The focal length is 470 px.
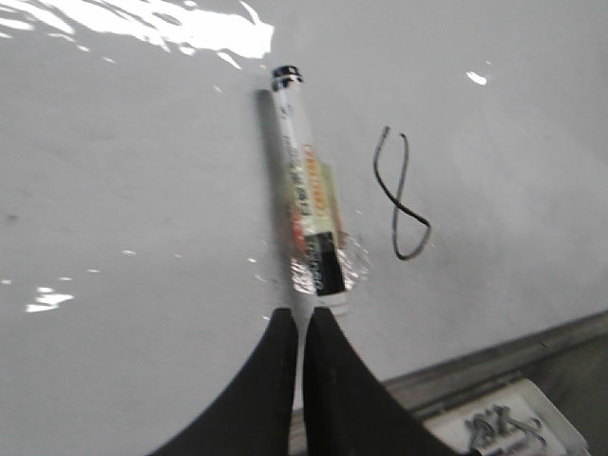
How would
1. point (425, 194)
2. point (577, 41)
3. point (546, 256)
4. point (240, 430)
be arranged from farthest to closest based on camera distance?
point (577, 41), point (546, 256), point (425, 194), point (240, 430)

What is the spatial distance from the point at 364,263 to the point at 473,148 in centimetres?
13.8

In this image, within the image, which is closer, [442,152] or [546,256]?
[442,152]

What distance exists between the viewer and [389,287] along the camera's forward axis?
0.899 ft

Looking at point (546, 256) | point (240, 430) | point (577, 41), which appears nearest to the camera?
point (240, 430)

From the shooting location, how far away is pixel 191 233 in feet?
0.670

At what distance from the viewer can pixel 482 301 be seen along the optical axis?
12.89 inches

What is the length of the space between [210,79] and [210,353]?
123 mm

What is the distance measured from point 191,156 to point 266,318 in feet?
0.273

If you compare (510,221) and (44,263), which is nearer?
(44,263)

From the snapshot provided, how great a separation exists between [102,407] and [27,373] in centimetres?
3.0

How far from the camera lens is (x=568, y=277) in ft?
1.332

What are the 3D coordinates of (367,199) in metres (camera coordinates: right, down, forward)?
(0.036, -0.005, 0.270)

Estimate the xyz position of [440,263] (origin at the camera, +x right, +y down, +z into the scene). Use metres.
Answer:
(0.088, 0.035, 0.304)

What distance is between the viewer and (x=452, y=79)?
332 millimetres

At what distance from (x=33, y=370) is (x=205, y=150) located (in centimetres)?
10.7

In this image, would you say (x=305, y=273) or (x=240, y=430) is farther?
(x=305, y=273)

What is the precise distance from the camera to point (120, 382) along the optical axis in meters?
0.182

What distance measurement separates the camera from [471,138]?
1.115 ft

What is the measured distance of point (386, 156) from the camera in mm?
283

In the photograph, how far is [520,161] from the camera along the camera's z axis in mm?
377

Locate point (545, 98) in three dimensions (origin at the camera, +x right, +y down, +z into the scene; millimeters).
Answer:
(212, -98, 416)
